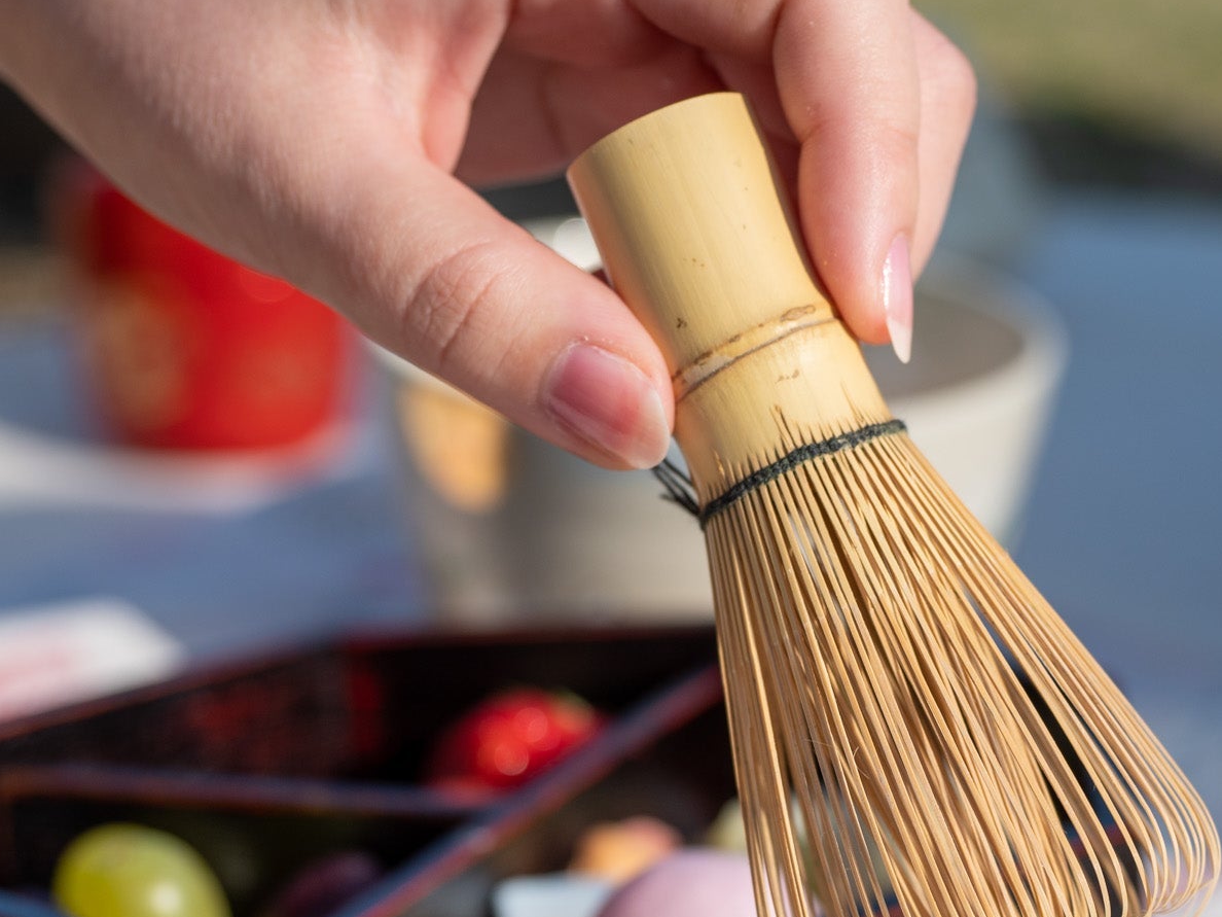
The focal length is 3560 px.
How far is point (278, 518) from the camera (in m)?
0.822
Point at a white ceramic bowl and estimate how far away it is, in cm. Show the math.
Location: (627, 525)
Endpoints: (418, 537), (1059, 371)
Size in pixels = sqrt((1059 - 418)^2 + (537 - 371)^2) = 662 px
Physical size: about 11.7 cm
Depth = focal length * physical size / size in pixels = 3560 * 11.7 / 662 = 62.9 cm
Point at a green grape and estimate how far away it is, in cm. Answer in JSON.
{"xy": [144, 891], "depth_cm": 48.1}
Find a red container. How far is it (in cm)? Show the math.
Location: (193, 333)
Endpoints: (58, 214), (319, 430)
Size in pixels = sqrt((319 - 58)^2 + (430 - 214)^2) = 339 px
Physical size: about 8.1 cm
Depth = focal length * physical size / size in pixels = 3560 * 8.1 / 339 = 85.1 cm
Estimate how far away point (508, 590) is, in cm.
63.7
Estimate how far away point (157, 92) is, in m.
0.414
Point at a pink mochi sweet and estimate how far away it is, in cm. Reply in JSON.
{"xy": [681, 906], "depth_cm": 46.3}
